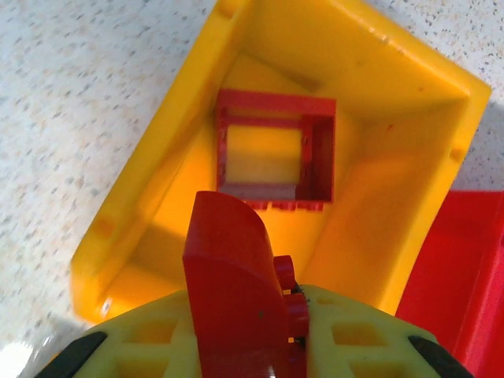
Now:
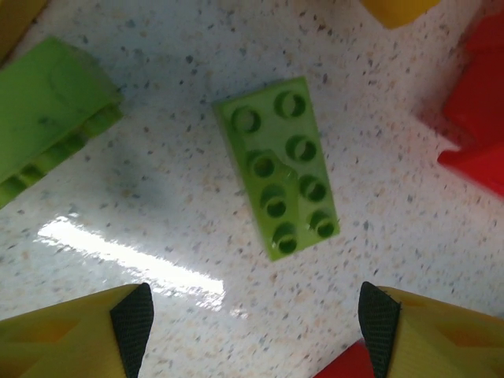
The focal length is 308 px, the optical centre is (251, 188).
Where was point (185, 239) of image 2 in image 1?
out of view
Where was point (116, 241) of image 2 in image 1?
out of view
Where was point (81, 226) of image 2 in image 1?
out of view
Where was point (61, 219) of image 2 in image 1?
out of view
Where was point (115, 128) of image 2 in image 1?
out of view
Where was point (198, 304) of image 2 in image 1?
out of view
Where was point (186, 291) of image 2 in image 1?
out of view
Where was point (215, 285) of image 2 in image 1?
out of view
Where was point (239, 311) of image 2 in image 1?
out of view
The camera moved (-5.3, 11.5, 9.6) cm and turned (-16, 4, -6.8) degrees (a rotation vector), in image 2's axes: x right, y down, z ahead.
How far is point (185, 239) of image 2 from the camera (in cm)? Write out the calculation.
Same point in image 1: out of view, so can't triangulate
Depth by eye ≈ 12.9 cm
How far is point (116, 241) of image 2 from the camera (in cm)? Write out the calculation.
Same point in image 1: out of view, so can't triangulate
Depth by eye ≈ 12.2 cm
